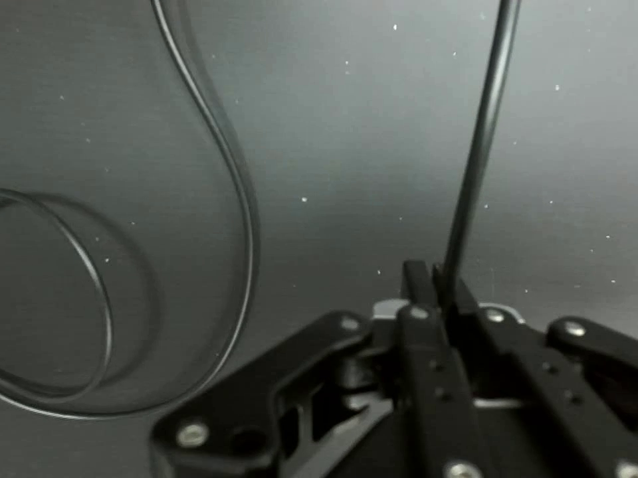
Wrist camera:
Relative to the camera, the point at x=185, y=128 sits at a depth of 0.265 metres.
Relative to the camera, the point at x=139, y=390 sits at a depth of 0.312 metres.
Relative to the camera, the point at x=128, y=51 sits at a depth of 0.256 metres.
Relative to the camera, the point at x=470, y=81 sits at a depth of 0.248 metres.
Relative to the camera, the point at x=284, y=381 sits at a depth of 0.099 metres.
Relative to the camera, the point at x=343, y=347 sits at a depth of 0.111 metres.
